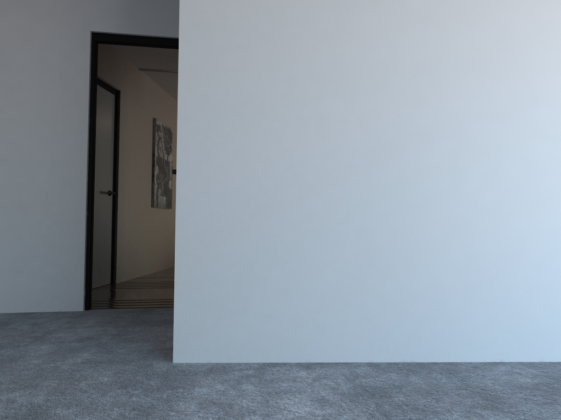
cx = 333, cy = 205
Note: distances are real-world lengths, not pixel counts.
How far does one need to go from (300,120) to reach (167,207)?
502cm

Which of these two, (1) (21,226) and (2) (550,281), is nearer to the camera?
(2) (550,281)

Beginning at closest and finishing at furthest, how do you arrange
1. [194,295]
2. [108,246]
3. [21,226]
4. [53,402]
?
[53,402], [194,295], [21,226], [108,246]

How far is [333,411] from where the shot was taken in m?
1.66

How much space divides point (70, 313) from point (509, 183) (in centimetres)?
308

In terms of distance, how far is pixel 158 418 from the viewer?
1599mm

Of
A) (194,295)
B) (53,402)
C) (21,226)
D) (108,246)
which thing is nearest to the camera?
(53,402)

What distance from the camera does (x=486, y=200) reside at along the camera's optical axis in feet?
7.58

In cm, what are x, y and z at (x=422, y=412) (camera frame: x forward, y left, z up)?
(166, -30, -72)

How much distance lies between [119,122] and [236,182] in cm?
358

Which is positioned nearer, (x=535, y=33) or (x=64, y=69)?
(x=535, y=33)

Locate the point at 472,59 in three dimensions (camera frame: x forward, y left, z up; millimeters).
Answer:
(2335, -674, 705)

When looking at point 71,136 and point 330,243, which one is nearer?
point 330,243

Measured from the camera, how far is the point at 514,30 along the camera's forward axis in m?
2.35

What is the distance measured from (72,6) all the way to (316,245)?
284cm

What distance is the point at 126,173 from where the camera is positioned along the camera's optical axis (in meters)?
5.43

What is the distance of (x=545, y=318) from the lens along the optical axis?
2.30 meters

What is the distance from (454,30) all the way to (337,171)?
0.90 meters

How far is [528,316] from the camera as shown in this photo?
229 cm

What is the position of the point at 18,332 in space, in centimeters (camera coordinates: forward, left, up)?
(284, 186, -75)

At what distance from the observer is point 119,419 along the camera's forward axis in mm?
1588

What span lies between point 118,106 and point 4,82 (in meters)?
1.75

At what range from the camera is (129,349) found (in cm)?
246
